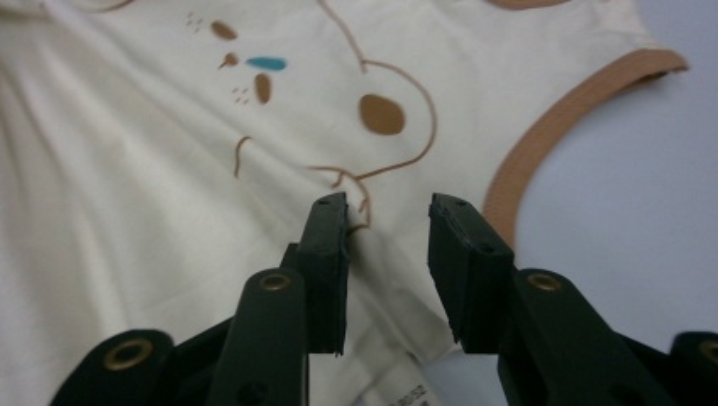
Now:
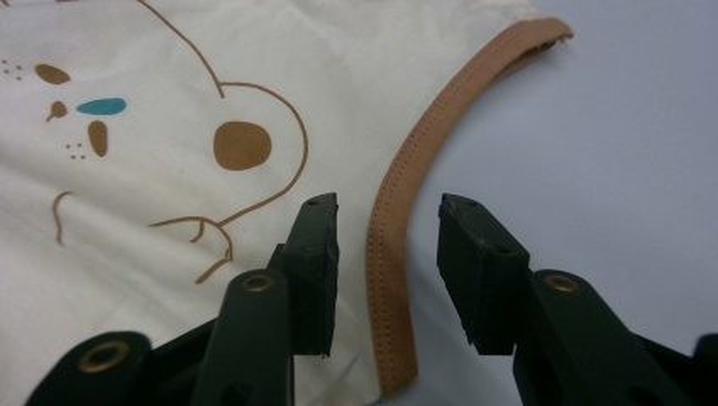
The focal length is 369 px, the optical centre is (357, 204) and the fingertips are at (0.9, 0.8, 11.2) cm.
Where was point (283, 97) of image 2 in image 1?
[417, 81]
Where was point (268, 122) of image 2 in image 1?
[403, 100]
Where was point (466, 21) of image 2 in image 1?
[589, 41]
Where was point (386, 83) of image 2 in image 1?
[509, 85]
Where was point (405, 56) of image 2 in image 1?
[528, 64]
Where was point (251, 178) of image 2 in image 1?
[388, 143]
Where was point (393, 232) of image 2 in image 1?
[506, 211]
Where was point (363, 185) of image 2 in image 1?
[482, 167]
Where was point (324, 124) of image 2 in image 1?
[452, 110]
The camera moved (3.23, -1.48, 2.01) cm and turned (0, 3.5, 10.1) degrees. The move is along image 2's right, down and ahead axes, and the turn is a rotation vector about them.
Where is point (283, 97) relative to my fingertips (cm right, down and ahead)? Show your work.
Match in image 1: (417, 81)
Lens distortion: small
Corrected for the turn = (417, 81) rotated by (0, -3.5, -10.1) degrees = (372, 75)
Parallax in x = 372 - 283 = 89 px
Pixels from centre = 372 - 357 = 15 px
Depth = (focal length * move right - pixels from centre * move ahead) / parallax = (369 * 3.23 - 15 * 2.01) / 89 = (1191.87 - 30.15) / 89 = 1161.72 / 89 = 13.1 cm
Right of the camera = (x - centre x) * depth / focal length = (283 - 357) * 13.1 / 369 = -2.6 cm
Down from the camera = (y - centre y) * depth / focal length = (97 - 204) * 13.1 / 369 = -3.8 cm
From the fingertips = (right, down, depth) - fingertips = (-2.6, -3.8, 13.1) - (0.9, 0.8, 11.2) = (-3.5, -4.6, 1.9) cm
Between the fingers? no
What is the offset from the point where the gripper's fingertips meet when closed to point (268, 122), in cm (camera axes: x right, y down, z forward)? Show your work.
Match in image 1: (403, 100)
Lens distortion: small
Corrected for the turn = (403, 100) rotated by (0, -3.5, -10.1) degrees = (362, 96)
Parallax in x = 362 - 268 = 94 px
Pixels from centre = 362 - 357 = 5 px
Depth = (focal length * move right - pixels from centre * move ahead) / parallax = (369 * 3.23 - 5 * 2.01) / 94 = (1191.87 - 10.05) / 94 = 1181.82 / 94 = 12.6 cm
Right of the camera = (x - centre x) * depth / focal length = (268 - 357) * 12.6 / 369 = -3.0 cm
Down from the camera = (y - centre y) * depth / focal length = (122 - 204) * 12.6 / 369 = -2.8 cm
From the fingertips = (right, down, depth) - fingertips = (-3.0, -2.8, 12.6) - (0.9, 0.8, 11.2) = (-3.9, -3.6, 1.4) cm
Between the fingers? no
